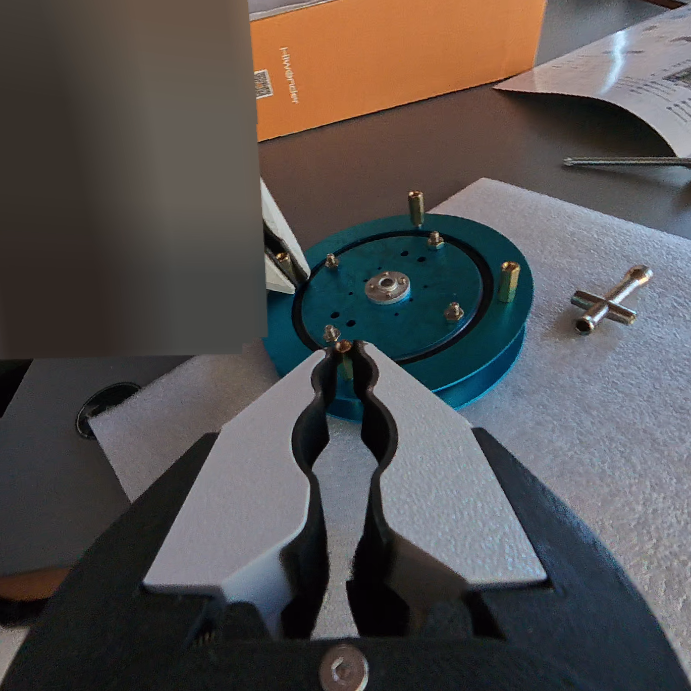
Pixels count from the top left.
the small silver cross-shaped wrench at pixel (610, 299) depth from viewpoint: 182 mm
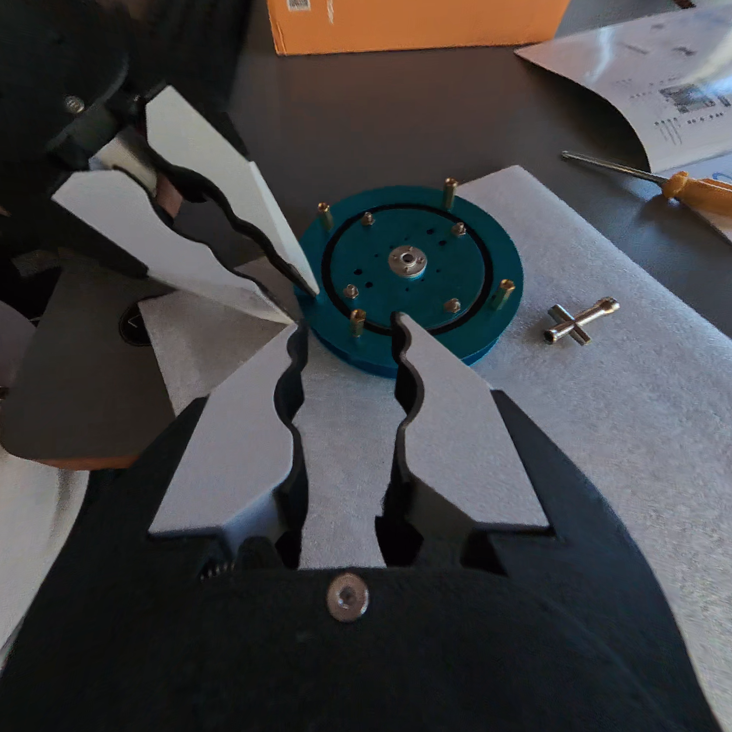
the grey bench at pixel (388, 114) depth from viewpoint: 296 mm
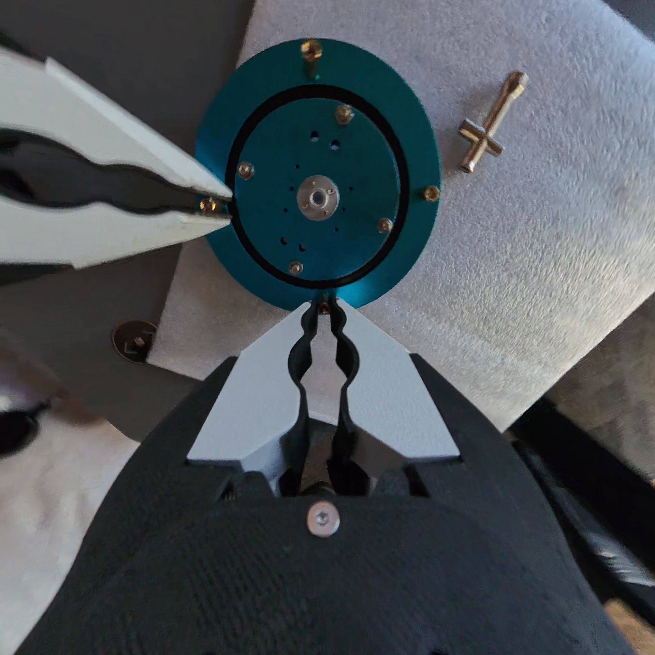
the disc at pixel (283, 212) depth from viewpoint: 138 mm
